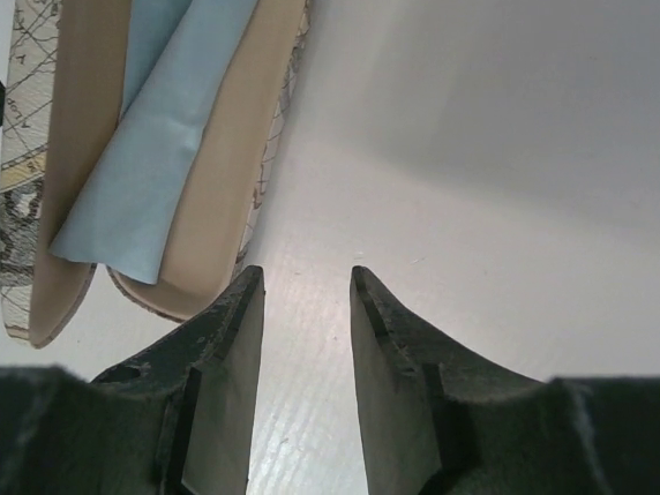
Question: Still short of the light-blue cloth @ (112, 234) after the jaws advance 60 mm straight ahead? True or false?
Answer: False.

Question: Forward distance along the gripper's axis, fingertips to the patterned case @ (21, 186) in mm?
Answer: Around 16 mm forward.

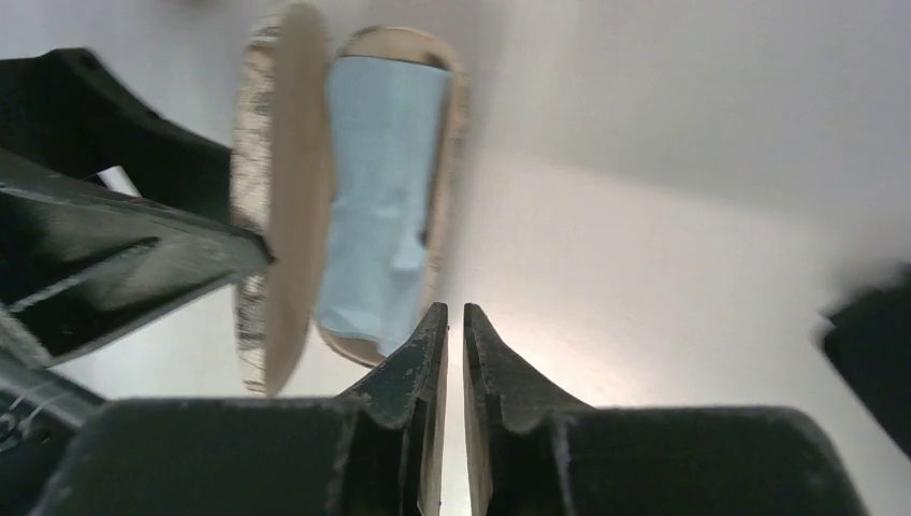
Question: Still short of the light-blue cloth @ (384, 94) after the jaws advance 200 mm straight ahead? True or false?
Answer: False.

